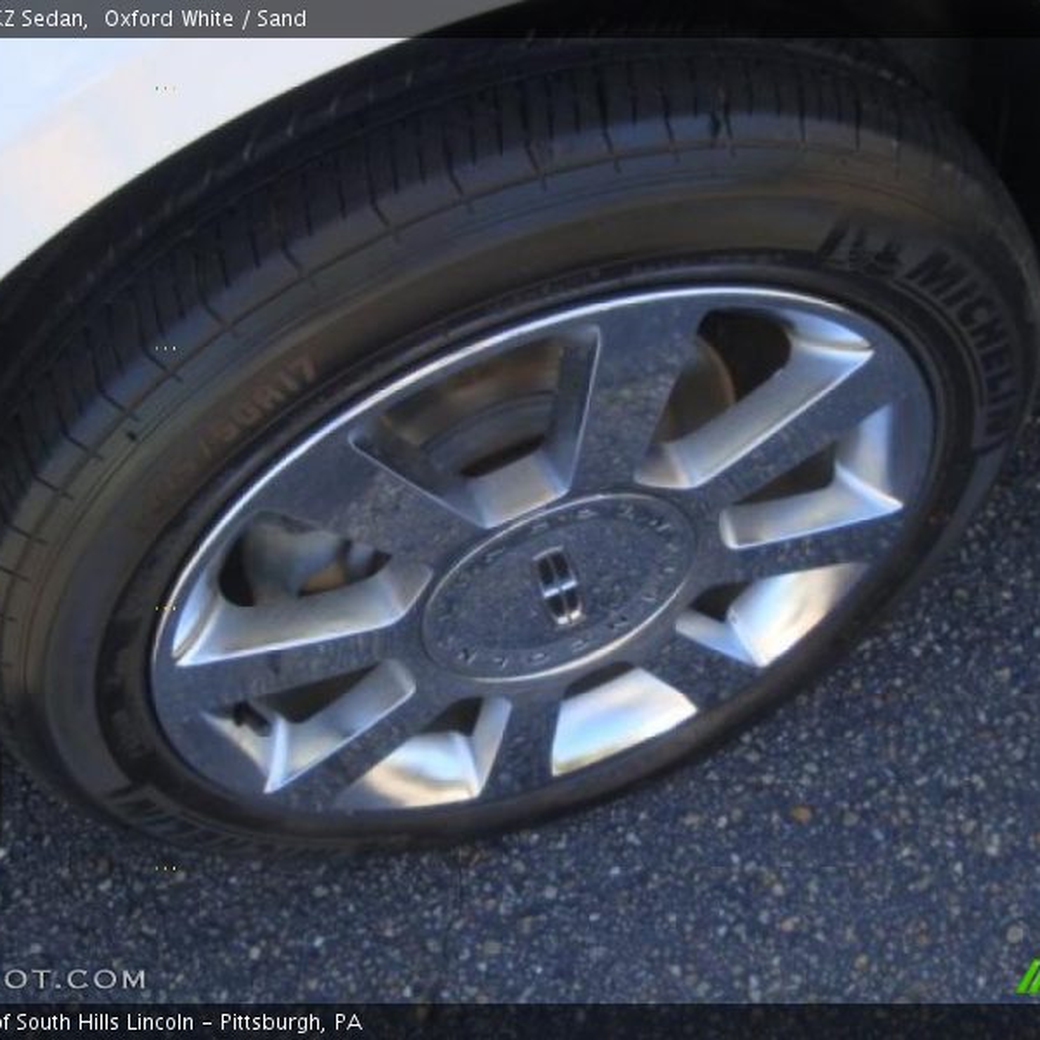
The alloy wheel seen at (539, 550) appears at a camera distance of 1.47m.
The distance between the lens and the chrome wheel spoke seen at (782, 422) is 1.47m.
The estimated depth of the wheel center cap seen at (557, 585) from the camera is 1.50m.
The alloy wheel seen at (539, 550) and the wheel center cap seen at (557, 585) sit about 0.04m from each other.
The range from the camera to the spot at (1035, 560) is 1.78m.
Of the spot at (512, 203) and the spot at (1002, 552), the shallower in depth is the spot at (512, 203).
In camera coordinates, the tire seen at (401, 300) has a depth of 1.29m.
